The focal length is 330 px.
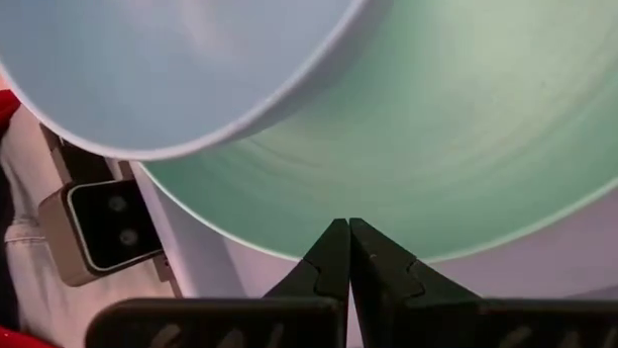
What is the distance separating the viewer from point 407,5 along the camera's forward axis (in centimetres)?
13.7

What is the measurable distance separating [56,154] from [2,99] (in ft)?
1.775

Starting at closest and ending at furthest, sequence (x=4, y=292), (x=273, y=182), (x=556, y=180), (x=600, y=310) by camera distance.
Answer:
1. (x=600, y=310)
2. (x=556, y=180)
3. (x=273, y=182)
4. (x=4, y=292)

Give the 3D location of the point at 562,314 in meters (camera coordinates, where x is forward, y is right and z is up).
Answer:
(0.034, 0.027, -0.015)

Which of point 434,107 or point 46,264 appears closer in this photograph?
point 434,107

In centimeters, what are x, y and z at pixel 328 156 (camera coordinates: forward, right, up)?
(15.6, 0.9, 0.8)

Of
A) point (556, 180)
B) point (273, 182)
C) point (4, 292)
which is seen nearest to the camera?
point (556, 180)

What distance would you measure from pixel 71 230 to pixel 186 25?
105 mm

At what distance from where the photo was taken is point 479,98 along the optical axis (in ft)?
0.430

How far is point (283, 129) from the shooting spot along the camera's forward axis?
159 millimetres

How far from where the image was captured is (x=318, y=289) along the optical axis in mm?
60

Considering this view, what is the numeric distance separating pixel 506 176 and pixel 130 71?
153mm

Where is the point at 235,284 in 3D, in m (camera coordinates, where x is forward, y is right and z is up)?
(0.177, -0.040, -0.060)

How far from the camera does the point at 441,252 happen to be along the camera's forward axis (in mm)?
117

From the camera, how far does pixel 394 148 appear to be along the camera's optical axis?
0.146 metres

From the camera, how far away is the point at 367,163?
0.150 metres

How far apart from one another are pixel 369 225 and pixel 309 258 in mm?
29

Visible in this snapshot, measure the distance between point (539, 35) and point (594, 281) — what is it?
0.094 metres

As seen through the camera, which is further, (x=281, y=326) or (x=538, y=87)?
(x=538, y=87)

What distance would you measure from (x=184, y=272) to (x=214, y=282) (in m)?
0.016

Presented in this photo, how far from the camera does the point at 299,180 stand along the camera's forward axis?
0.157 m

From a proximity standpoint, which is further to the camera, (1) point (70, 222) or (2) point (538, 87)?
(1) point (70, 222)

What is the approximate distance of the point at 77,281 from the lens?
0.153 metres
